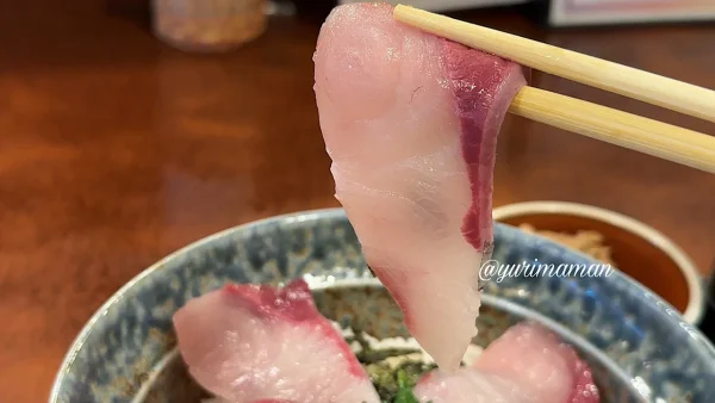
**The small brown ceramic dish closer than 210 millimeters to the lens? True or false?**
false

**Need depth of the point at (82, 221) from the camera. [mm] Answer in a sentence.**
It's about 485 millimeters away.

**Relative to the camera, is the point at (467, 210) nearer than the point at (50, 248)? True or false?**
true

**what depth is the point at (352, 203) at
[mm] Answer in a sentence.**
The camera is 338 millimeters from the point at (352, 203).

**Calculate the distance from the point at (352, 203) to the small brown ceramic dish at (622, 247). [mm] Tell me briefly.**
Close to 147 millimeters.

**Kindly provide the distance between the point at (467, 210) and the point at (50, 248). [mm] Tell me briefly.**
Roughly 209 millimeters.

